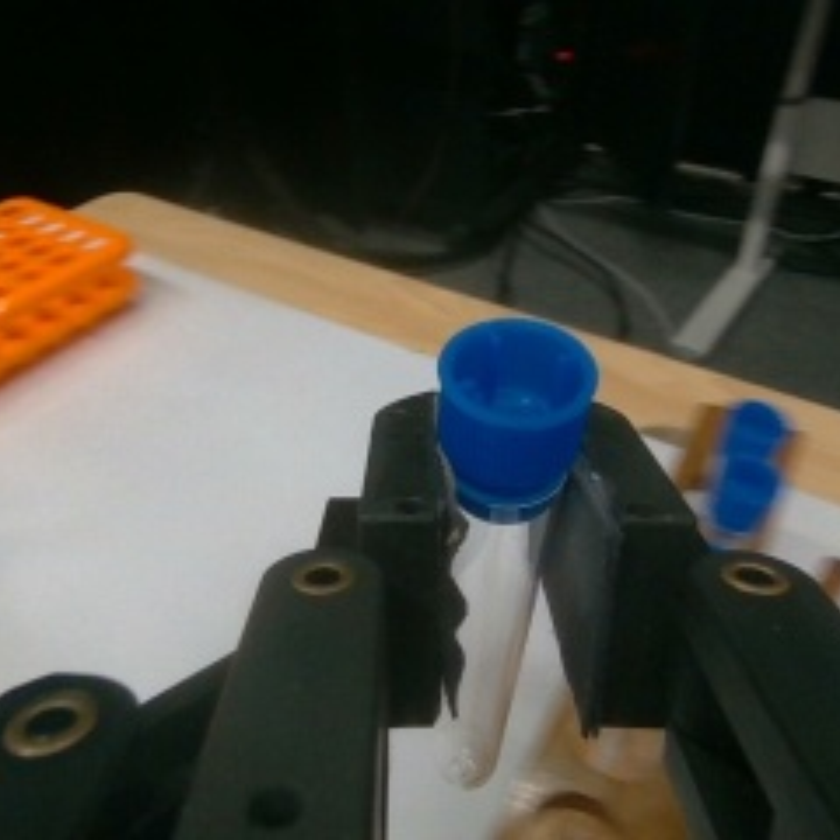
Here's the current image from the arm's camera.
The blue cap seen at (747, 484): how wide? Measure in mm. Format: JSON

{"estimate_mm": 14}

